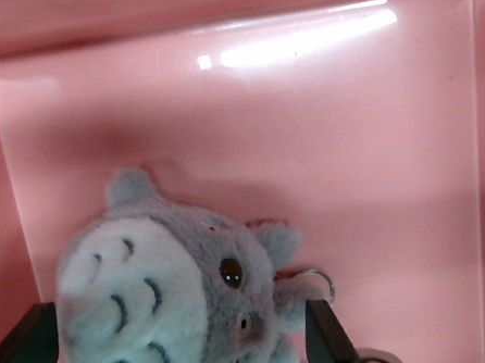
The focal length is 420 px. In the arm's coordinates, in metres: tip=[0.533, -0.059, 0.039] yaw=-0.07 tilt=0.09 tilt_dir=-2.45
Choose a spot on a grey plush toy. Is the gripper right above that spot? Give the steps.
Grey plush toy: at (175, 311)
Where the gripper would land: (181, 309)
Offset right in the image ≈ 0.002 m
Offset up in the image ≈ 0.014 m
Image right, in the arm's axes = (cos(yaw), sin(yaw)) = (cos(-0.07), sin(-0.07)) = (0.998, -0.070)
Image up, in the arm's axes = (-sin(yaw), cos(yaw)) = (0.070, 0.998)
Move = offset right · image right + offset up · image up = 0.002 · (0.998, -0.070) + 0.014 · (0.070, 0.998) = (0.003, 0.014) m
Goal = tip + move = (0.533, -0.059) + (0.003, 0.014) = (0.536, -0.045) m
Distance to move = √(0.003² + 0.014²) = 0.014 m
Lined up (within 0.02 m)? 0.014 < 0.02, so yes
